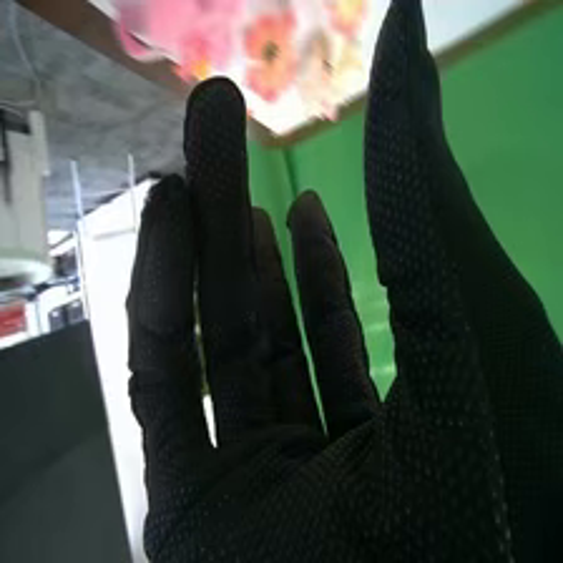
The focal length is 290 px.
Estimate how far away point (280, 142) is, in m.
0.43
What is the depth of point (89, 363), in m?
0.67
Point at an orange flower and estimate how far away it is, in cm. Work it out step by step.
Position in the image: (270, 71)
Edge pixels: (250, 55), (295, 55)
Apparent size = 295 − 250 = 45 px
Real size ≈ 3.6 cm
Distance from the camera = focal length × real size ÷ apparent size = 290 × 3.6 ÷ 45 = 23.2 cm
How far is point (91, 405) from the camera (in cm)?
66.4
